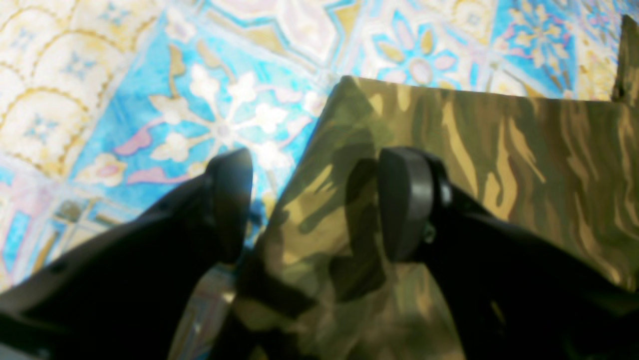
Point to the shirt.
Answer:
(499, 149)

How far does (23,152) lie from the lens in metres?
0.132

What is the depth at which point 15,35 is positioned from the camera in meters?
0.138

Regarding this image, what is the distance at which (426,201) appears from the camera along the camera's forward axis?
0.079 m

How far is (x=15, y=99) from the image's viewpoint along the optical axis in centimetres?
13.5
